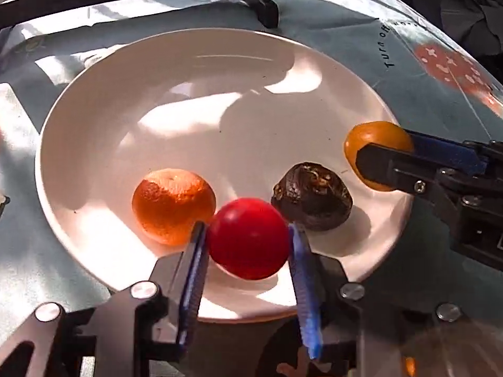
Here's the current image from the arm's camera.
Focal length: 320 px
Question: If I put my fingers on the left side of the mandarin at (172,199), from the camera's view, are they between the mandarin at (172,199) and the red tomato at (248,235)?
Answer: no

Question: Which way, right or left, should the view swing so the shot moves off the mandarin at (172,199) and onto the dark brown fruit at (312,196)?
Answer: right

